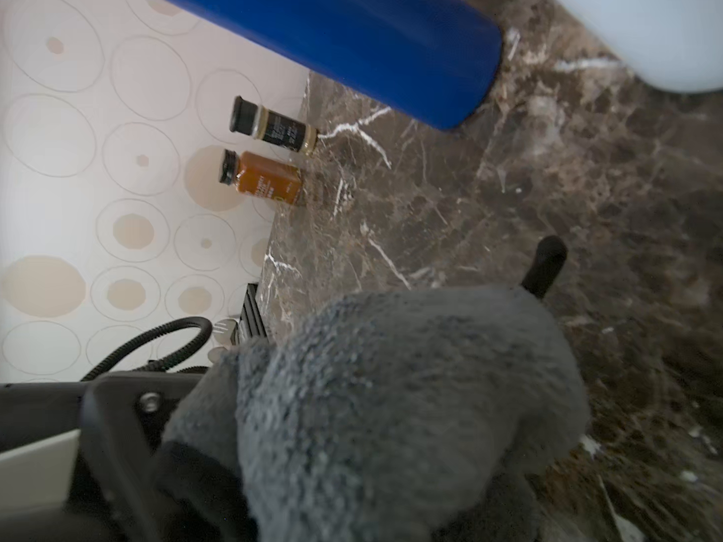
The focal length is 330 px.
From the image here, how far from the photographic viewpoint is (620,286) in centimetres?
13.5

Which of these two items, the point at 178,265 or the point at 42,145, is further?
the point at 178,265

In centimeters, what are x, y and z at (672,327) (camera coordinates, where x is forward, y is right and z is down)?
(12.1, 10.7, 1.8)

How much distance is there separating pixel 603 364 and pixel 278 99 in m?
0.565

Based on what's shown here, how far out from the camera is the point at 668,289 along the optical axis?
123 millimetres

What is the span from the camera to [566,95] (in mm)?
161

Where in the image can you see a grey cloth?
(386, 404)

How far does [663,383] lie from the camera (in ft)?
0.398

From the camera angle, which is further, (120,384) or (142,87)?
(142,87)

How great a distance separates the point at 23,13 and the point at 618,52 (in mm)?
622

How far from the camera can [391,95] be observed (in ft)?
0.637

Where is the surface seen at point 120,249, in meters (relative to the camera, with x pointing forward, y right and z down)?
(0.536, -0.405, -0.034)

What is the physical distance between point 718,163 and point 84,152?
646 mm

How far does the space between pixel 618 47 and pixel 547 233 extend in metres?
0.071

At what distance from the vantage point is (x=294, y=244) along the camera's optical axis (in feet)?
1.509

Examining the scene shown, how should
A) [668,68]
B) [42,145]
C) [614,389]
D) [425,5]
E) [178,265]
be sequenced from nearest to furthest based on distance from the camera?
[668,68] < [614,389] < [425,5] < [42,145] < [178,265]

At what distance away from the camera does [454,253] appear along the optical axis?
0.209 metres

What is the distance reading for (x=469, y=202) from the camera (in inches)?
8.03
